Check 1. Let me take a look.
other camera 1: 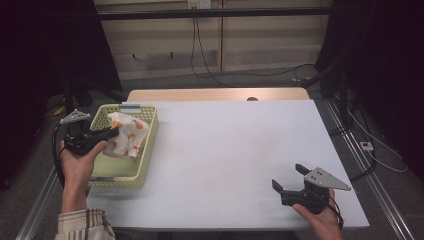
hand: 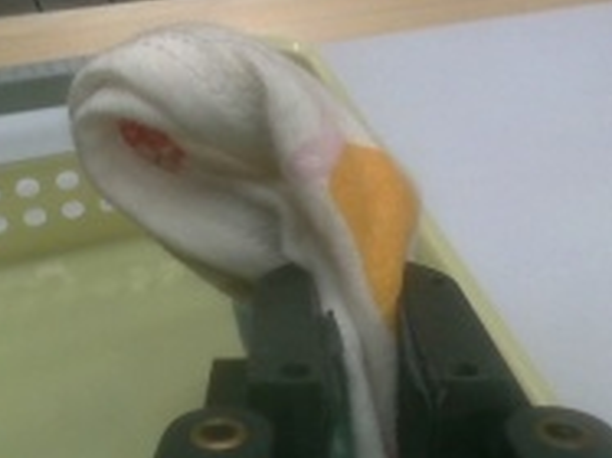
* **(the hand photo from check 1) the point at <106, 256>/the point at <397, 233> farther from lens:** the point at <106, 256>
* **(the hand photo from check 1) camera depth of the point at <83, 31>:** 43.4 centimeters
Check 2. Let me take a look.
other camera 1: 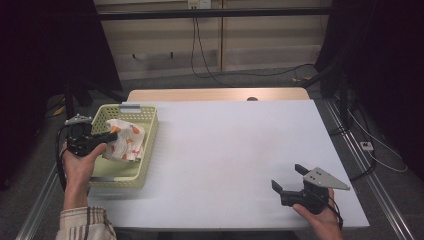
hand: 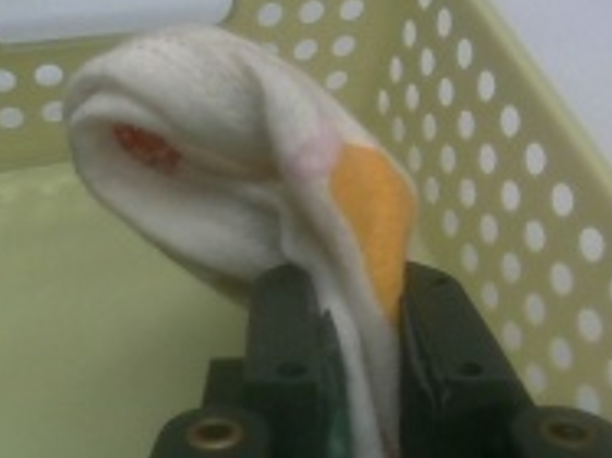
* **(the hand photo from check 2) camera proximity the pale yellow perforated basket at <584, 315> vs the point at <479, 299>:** the pale yellow perforated basket at <584, 315>
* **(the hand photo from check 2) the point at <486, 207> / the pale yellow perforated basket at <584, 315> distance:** 4.9 centimeters
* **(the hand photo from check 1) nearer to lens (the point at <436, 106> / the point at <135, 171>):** the point at <135, 171>
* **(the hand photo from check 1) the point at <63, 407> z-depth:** 25.0 centimeters
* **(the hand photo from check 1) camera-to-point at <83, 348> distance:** 26.6 centimeters
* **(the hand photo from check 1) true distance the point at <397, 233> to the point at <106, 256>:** 21.6 centimeters
